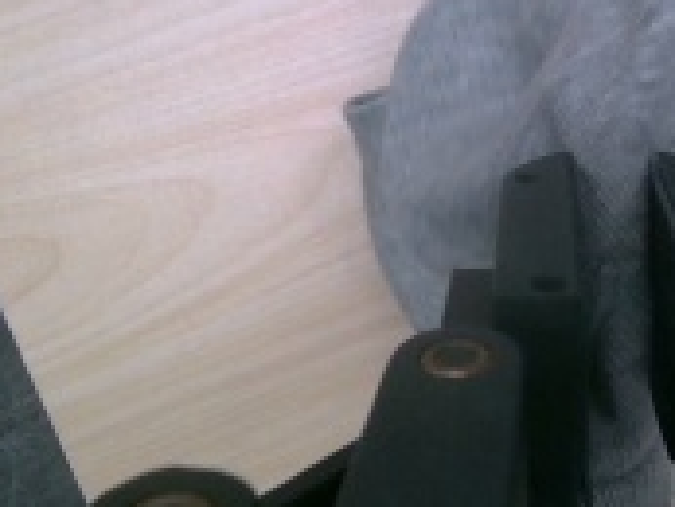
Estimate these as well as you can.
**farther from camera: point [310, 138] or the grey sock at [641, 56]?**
point [310, 138]

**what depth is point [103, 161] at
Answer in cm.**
roughly 26.8 cm

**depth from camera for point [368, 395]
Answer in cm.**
roughly 27.0 cm

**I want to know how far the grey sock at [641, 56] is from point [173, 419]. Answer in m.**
roughly 0.212 m

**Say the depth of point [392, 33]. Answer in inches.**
roughly 9.7 in

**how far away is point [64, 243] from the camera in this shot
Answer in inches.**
roughly 10.8 in

